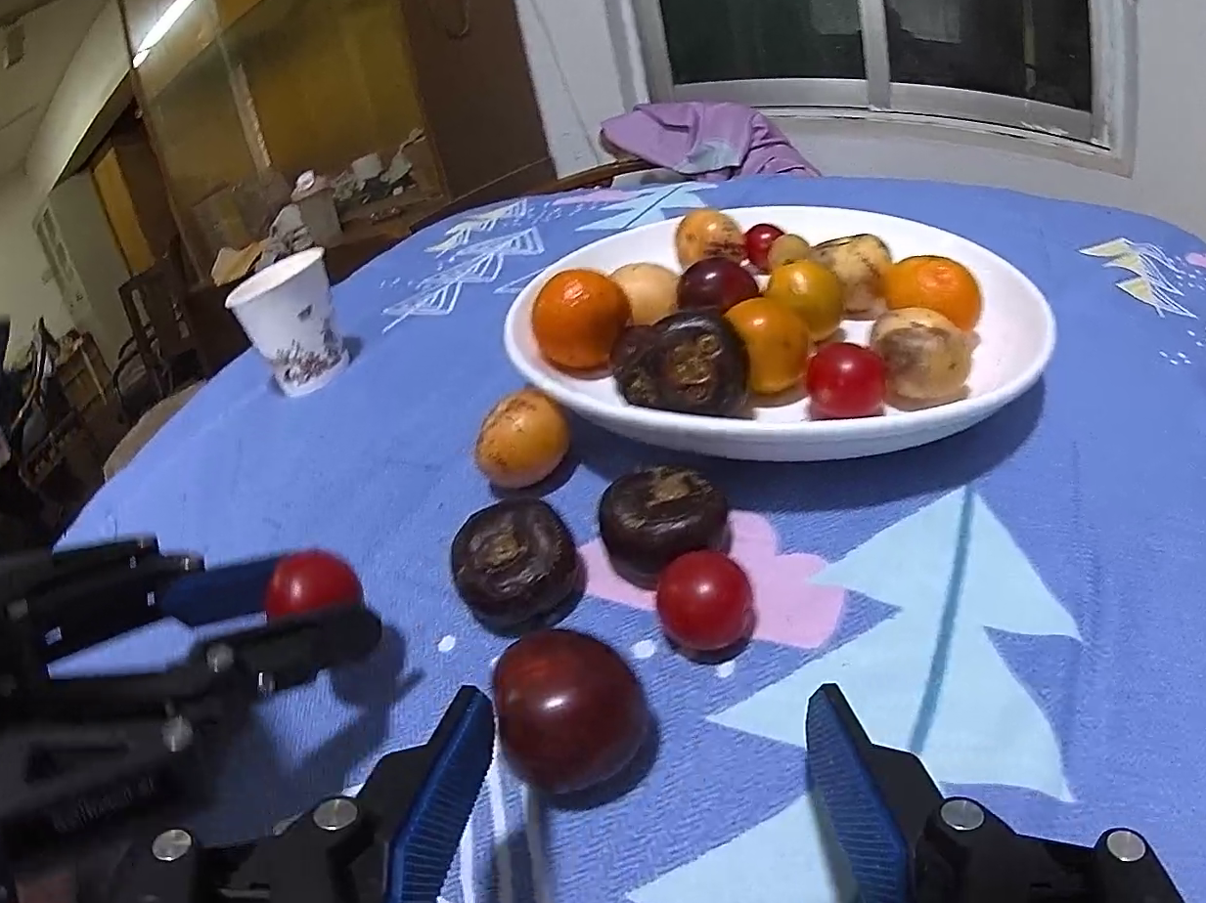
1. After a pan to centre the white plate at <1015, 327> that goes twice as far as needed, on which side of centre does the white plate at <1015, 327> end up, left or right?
left
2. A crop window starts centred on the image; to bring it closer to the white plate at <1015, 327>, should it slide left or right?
right
